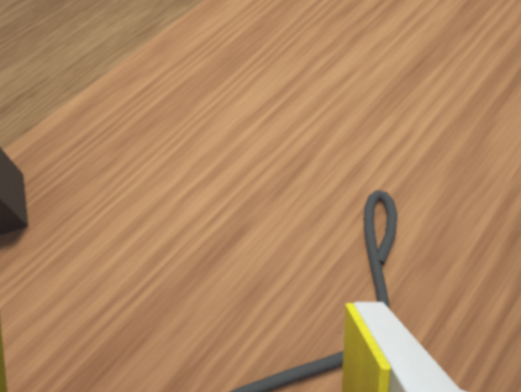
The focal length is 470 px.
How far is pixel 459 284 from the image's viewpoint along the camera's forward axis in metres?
0.251

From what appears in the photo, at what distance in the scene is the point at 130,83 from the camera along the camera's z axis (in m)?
0.326

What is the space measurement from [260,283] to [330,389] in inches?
2.39

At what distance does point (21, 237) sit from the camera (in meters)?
0.269

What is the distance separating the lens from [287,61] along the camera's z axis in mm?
332

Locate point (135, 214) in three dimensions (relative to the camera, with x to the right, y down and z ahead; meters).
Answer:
(-0.075, 0.011, 0.275)

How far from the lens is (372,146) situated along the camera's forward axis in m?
0.294

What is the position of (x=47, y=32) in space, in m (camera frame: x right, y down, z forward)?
(-0.742, -0.566, 1.550)

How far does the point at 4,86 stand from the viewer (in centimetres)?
143.3

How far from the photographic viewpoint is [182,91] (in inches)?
12.63

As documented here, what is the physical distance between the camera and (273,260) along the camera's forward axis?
25.9 centimetres

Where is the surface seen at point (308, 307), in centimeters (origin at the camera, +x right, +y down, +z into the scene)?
(2.4, 5.7, 24.7)

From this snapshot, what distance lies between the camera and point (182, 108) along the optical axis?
1.028 feet
